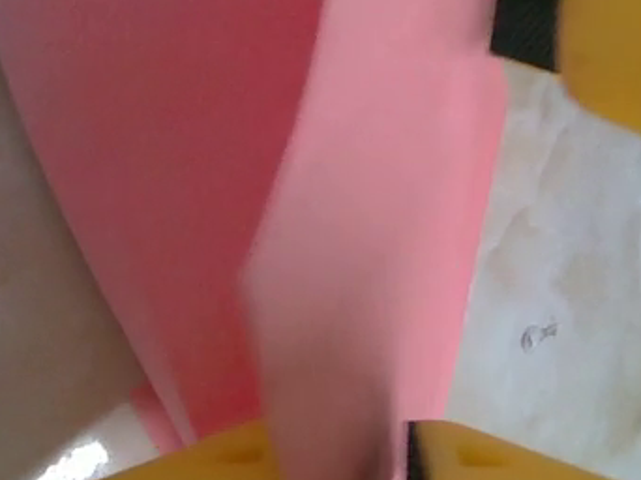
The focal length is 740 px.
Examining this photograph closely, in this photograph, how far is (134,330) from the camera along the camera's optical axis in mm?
107

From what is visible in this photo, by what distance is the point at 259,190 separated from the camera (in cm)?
11.2

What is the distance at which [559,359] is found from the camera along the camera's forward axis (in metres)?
0.179

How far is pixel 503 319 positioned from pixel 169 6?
0.101 m

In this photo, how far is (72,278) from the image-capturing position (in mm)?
100

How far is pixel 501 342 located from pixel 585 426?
0.155ft

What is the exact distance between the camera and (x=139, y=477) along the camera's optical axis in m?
0.076

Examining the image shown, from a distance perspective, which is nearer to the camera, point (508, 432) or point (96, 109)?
point (96, 109)

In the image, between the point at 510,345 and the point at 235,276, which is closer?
the point at 235,276

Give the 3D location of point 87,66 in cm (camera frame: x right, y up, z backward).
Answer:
(-3.0, 2.2, -9.4)

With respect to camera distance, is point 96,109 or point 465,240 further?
point 465,240

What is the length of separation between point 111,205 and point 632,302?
15.3 cm

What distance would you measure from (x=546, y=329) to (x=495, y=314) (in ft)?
0.068

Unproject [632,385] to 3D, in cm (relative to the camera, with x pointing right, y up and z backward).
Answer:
(8.7, -4.1, -20.5)

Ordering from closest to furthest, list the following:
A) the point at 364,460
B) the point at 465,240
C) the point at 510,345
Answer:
1. the point at 364,460
2. the point at 465,240
3. the point at 510,345

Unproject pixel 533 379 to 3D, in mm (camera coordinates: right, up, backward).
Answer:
(50, -32, -173)

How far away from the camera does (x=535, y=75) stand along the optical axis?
0.159 m

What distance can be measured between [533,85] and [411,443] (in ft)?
0.325

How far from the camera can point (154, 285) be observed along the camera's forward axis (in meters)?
0.106

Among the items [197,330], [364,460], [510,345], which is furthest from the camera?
[510,345]

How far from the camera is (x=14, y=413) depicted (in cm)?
9.8

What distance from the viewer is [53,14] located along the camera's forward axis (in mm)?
91

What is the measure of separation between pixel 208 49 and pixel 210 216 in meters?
0.024
